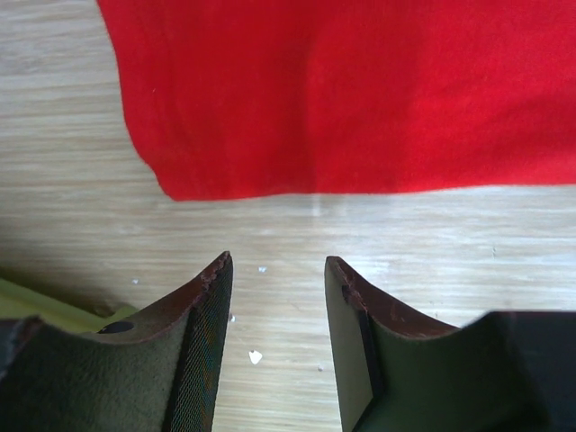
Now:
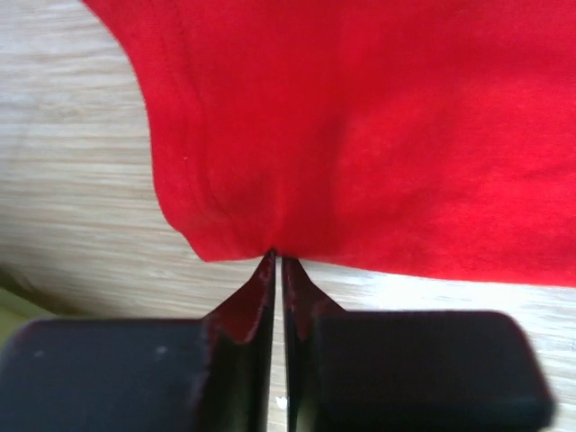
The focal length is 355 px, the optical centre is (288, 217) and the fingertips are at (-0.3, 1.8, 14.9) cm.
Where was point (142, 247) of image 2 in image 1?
[111, 202]
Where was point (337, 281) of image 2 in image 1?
[296, 214]
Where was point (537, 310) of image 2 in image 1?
[463, 221]
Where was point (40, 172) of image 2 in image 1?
[4, 129]
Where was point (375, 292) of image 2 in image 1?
[332, 221]
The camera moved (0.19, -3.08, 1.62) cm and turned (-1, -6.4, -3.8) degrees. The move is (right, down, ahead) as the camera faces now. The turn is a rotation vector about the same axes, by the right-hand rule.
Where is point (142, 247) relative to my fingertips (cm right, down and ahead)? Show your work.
In image 1: (111, 202)
Lens distortion: small
Without the rotation = (111, 202) rotated by (1, 6.4, 3.8) degrees = (159, 187)
Shift in y = 187 - 247 = -60 px
Pixels from centre = 187 - 217 = -30 px
Depth = (focal length * move down - pixels from centre * move ahead) / shift = (355 * (-3.08) - (-30) * 1.62) / (-60) = (-1093.4 - (-48.6)) / (-60) = -1044.8 / (-60) = 17.4 cm
Right of the camera = (x - centre x) * depth / focal length = (142 - 288) * 17.4 / 355 = -7.2 cm
Down from the camera = (y - centre y) * depth / focal length = (247 - 217) * 17.4 / 355 = 1.5 cm
Offset = (right, down, depth) - fingertips = (-7.2, 1.5, 17.4) - (-0.3, 1.8, 14.9) = (-6.9, -0.3, 2.5) cm
Between the fingers? no
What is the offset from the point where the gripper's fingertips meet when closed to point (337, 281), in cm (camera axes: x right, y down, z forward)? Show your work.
In image 1: (296, 214)
Lens distortion: small
Without the rotation = (296, 214) rotated by (1, 6.4, 3.8) degrees = (336, 210)
Shift in y = 210 - 281 = -71 px
Pixels from centre = 210 - 217 = -7 px
Depth = (focal length * move down - pixels from centre * move ahead) / shift = (355 * (-3.08) - (-7) * 1.62) / (-71) = (-1093.4 - (-11.34)) / (-71) = -1082.06 / (-71) = 15.2 cm
Right of the camera = (x - centre x) * depth / focal length = (337 - 288) * 15.2 / 355 = 2.1 cm
Down from the camera = (y - centre y) * depth / focal length = (281 - 217) * 15.2 / 355 = 2.7 cm
Offset = (right, down, depth) - fingertips = (2.1, 2.7, 15.2) - (-0.3, 1.8, 14.9) = (2.4, 0.9, 0.3) cm
Between the fingers? maybe
